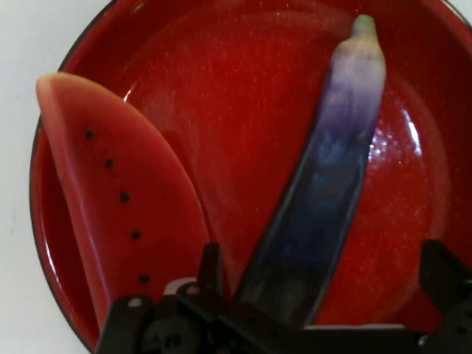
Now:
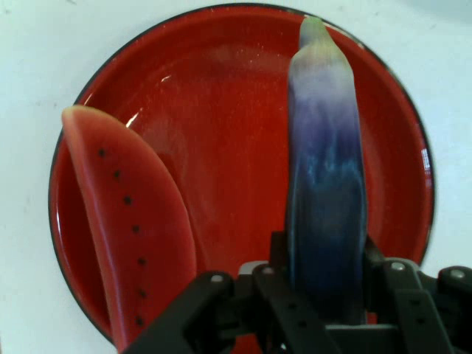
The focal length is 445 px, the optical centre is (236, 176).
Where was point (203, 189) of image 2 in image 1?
[220, 176]
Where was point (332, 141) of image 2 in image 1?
moved
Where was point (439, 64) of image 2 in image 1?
out of view
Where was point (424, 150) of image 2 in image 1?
out of view
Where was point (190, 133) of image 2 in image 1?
[203, 107]
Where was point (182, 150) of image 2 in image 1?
[193, 128]
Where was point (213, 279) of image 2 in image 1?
on the gripper
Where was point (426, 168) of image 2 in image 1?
out of view
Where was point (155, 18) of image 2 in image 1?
out of view
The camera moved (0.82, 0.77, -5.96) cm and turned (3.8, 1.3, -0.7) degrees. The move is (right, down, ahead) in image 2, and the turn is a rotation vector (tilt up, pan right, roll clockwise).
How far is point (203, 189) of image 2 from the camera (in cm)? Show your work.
Same point in image 1: (220, 176)
Lens distortion: small
With the camera's turn undone = (220, 176) rotated by (-3.8, -1.3, 0.7) degrees = (210, 205)
Disparity in y = 205 - 189 = 16 px
Pixels from centre = 205 - 176 = 29 px
Depth = (focal length × move down - pixels from centre × move ahead) / disparity = (445 × 0.77 - 29 × (-5.96)) / 16 = (342.65 - (-172.84)) / 16 = 515.49 / 16 = 32.2 cm
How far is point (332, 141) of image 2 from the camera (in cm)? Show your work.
Same point in image 1: it moved, so can't triangulate
Depth by eye ≈ 14.4 cm
